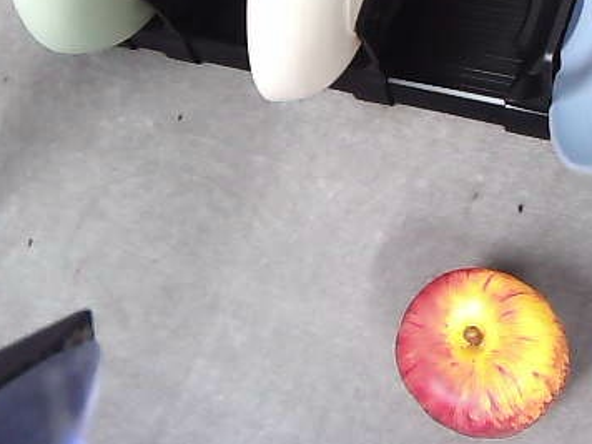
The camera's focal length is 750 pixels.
[request] Suppose the picture is shown in a mirror. Does the apple then appear on the right?
[reply] No.
[request] If the gripper moved sideways into the apple, which side of the gripper, left or right, would lead into the contact, as the camera sees it?
[reply] Right.
